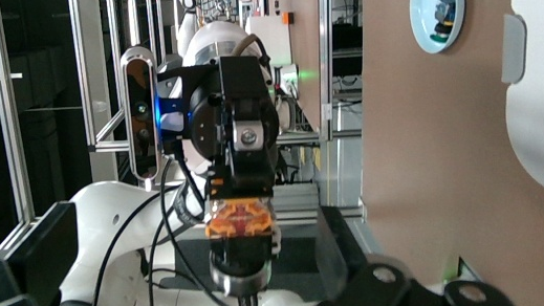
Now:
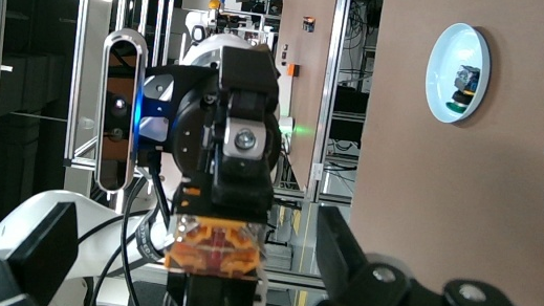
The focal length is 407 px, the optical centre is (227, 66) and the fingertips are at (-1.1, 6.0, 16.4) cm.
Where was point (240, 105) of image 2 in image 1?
[241, 110]
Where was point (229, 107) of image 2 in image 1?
[232, 113]
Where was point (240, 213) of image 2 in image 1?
[253, 192]
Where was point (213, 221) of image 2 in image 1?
[236, 201]
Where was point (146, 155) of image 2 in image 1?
[170, 145]
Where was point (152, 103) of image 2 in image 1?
[167, 101]
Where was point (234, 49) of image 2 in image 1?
[228, 58]
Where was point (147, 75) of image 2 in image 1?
[159, 81]
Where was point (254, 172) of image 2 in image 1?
[259, 158]
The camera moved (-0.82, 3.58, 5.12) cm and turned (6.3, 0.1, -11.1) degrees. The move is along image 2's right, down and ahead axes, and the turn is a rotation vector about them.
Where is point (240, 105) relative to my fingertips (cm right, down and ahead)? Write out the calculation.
Same point in image 1: (241, 110)
Lens distortion: small
With the camera's turn undone = (241, 110) rotated by (-6.3, -0.1, 11.1) degrees = (227, 158)
Disparity in y = 158 − 105 = 53 px
Pixels from centre = 158 − 66 = 92 px
Depth = (focal length × move down − pixels from centre × move ahead) / disparity = (407 × 3.58 − 92 × 5.12) / 53 = (1457.06 − 471.04) / 53 = 986.02 / 53 = 18.6 cm
Right of the camera = (x − centre x) × depth / focal length = (240 − 227) × 18.6 / 407 = 0.6 cm
Down from the camera = (y − centre y) × depth / focal length = (105 − 66) × 18.6 / 407 = 1.8 cm
From the fingertips = (right, down, depth) − fingertips = (0.6, 1.8, 18.6) − (-1.1, 6.0, 16.4) = (1.7, -4.2, 2.2) cm
Would closing now pinch that exact spot? no
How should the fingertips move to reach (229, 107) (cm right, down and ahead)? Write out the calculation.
Same point in image 1: (232, 113)
Lens distortion: small
With the camera's turn undone = (232, 113) rotated by (-6.3, -0.1, 11.1) degrees = (218, 159)
Disparity in y = 159 − 107 = 52 px
Pixels from centre = 159 − 66 = 93 px
Depth = (focal length × move down − pixels from centre × move ahead) / disparity = (407 × 3.58 − 93 × 5.12) / 52 = (1457.06 − 476.16) / 52 = 980.9 / 52 = 18.9 cm
Right of the camera = (x − centre x) × depth / focal length = (229 − 227) × 18.9 / 407 = 0.1 cm
Down from the camera = (y − centre y) × depth / focal length = (107 − 66) × 18.9 / 407 = 1.9 cm
From the fingertips = (right, down, depth) − fingertips = (0.1, 1.9, 18.9) − (-1.1, 6.0, 16.4) = (1.2, -4.1, 2.5) cm
Would closing now pinch that exact spot? no
